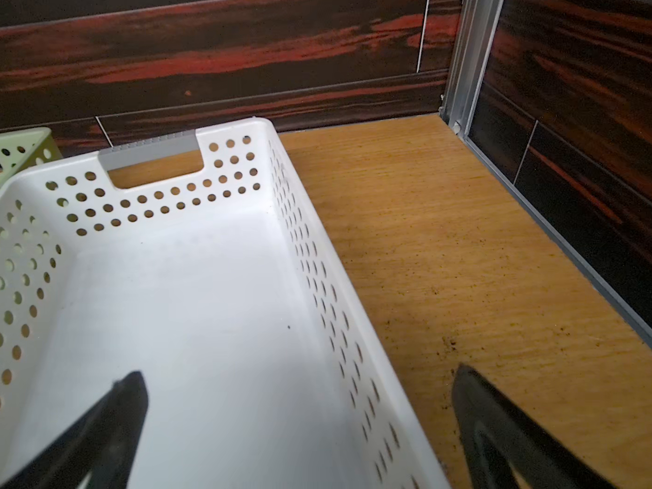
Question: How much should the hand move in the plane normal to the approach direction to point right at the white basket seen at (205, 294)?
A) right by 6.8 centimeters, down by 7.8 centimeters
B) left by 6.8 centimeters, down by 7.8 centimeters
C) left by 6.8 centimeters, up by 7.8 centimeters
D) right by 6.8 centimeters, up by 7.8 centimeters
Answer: B)

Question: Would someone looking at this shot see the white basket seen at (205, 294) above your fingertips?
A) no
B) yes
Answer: B)

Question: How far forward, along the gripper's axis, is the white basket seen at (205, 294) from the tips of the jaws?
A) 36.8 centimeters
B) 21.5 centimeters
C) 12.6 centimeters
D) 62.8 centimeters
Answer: C)

